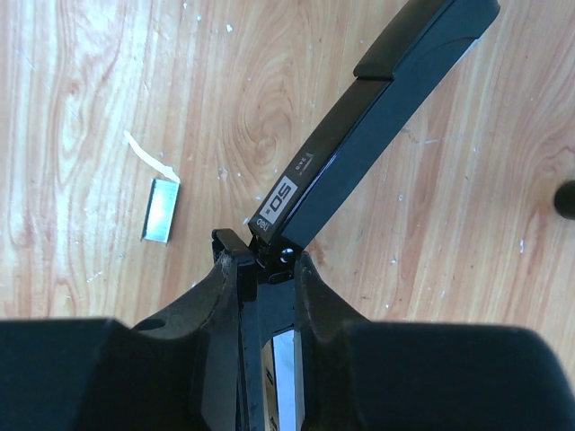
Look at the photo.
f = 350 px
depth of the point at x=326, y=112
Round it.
7 inches.
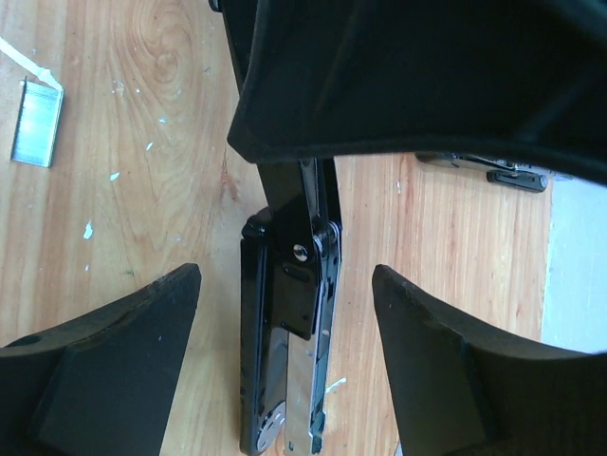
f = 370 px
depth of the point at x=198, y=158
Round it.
7 inches.
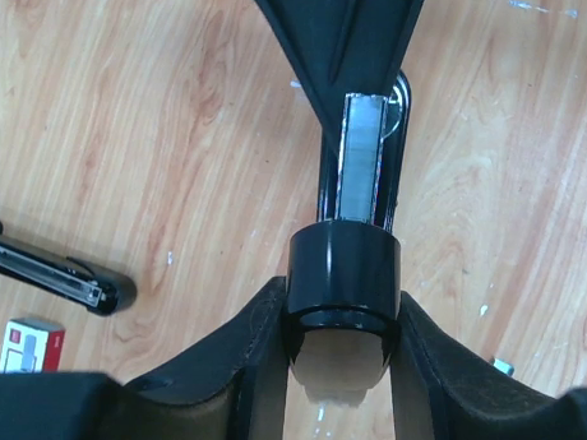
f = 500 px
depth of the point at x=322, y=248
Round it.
5 inches.
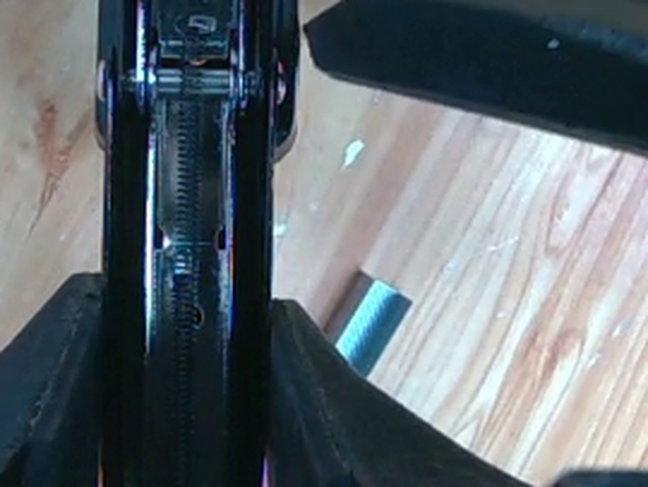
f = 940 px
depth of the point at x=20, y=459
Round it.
3 inches.
